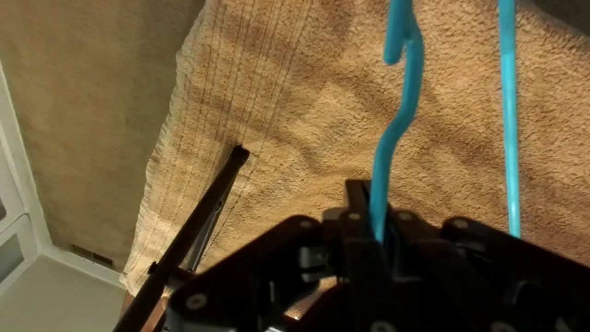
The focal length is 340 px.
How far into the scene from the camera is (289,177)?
33.3 cm

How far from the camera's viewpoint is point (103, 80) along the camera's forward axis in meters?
1.355

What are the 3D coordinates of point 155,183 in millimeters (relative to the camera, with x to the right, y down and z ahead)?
(-167, 19, 398)

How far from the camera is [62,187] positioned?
1.962 meters

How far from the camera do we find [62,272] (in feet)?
8.221

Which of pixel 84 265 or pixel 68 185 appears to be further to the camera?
pixel 84 265

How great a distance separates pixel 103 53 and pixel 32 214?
1563 millimetres

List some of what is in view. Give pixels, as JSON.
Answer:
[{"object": "coat hanger", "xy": [410, 91]}]

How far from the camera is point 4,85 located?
151.4cm

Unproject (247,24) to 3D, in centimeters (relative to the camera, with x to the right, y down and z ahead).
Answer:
(-3.7, -10.6, 25.1)

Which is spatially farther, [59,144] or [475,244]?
[59,144]

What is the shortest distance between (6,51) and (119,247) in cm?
135.8

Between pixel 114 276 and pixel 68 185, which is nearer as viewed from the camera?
pixel 68 185

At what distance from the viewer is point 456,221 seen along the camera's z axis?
123mm

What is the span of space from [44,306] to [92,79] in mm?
1852

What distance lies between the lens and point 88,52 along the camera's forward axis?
1.288 meters

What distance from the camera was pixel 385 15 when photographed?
223 mm

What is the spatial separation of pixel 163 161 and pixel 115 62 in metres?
1.132
